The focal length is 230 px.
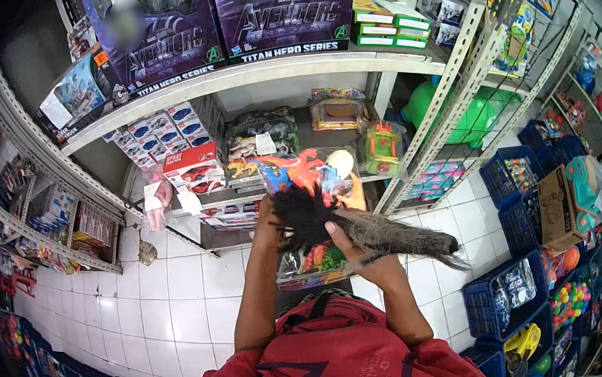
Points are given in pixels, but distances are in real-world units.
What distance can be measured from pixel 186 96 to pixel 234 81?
0.094 m

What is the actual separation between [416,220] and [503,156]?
902 mm

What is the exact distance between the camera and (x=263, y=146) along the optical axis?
25.80 inches

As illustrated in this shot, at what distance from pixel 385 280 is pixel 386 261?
0.024 meters

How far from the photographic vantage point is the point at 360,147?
77.5cm

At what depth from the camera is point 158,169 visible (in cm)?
73.6

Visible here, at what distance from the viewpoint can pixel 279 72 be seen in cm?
34.0

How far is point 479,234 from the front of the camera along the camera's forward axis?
1361mm

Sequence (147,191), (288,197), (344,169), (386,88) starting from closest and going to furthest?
(288,197) → (344,169) → (147,191) → (386,88)

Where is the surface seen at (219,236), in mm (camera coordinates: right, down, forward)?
(-484, 278, 1269)

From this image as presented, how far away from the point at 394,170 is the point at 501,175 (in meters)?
1.455

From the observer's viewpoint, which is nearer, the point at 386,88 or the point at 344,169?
the point at 344,169

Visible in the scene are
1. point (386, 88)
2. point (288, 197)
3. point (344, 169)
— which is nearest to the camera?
point (288, 197)

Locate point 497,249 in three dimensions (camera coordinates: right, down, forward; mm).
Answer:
(1556, 471, 1259)

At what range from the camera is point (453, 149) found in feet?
2.674

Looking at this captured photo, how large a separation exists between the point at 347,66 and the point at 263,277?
373 mm

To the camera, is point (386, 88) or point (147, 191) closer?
point (147, 191)

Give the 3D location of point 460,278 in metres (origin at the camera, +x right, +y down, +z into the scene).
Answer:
(1.085, 0.612, 1.188)

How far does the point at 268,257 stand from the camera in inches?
13.17

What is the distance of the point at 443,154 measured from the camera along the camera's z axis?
837 millimetres

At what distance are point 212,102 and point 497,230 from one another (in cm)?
211.2

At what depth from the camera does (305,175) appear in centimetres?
34.5
